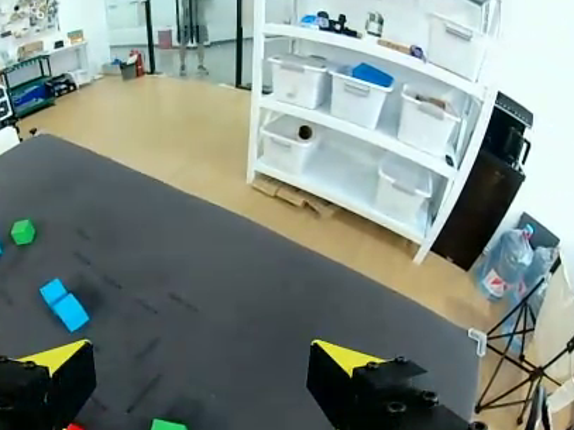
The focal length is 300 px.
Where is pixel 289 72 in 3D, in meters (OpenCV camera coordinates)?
(0.047, -0.691, 1.344)

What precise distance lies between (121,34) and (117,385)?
4577 mm

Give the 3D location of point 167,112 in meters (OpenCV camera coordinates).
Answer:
(-1.084, -1.006, 2.553)

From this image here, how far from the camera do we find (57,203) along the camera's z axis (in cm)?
43.5

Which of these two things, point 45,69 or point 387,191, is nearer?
point 387,191

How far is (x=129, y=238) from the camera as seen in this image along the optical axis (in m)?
0.404

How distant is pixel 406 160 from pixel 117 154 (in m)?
1.936

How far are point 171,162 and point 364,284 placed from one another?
5.855ft

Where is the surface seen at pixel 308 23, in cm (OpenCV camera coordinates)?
(17.3, -99.8, 133.4)

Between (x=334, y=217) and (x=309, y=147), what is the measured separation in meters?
0.422

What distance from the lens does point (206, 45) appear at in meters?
3.146

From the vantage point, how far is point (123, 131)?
7.146 ft

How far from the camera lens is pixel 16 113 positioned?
215.1 centimetres

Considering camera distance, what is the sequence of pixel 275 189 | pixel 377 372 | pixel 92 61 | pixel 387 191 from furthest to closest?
pixel 92 61, pixel 275 189, pixel 387 191, pixel 377 372

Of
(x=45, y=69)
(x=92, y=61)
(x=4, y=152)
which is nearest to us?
(x=4, y=152)

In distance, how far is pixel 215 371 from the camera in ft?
0.925

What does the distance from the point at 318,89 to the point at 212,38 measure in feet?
8.119

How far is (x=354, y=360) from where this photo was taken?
3.60 inches

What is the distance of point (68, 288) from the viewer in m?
0.314

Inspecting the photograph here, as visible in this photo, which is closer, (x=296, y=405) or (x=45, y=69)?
(x=296, y=405)

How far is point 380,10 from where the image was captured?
1.333 meters

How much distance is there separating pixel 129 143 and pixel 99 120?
0.688 metres

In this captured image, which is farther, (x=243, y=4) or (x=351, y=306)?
(x=243, y=4)
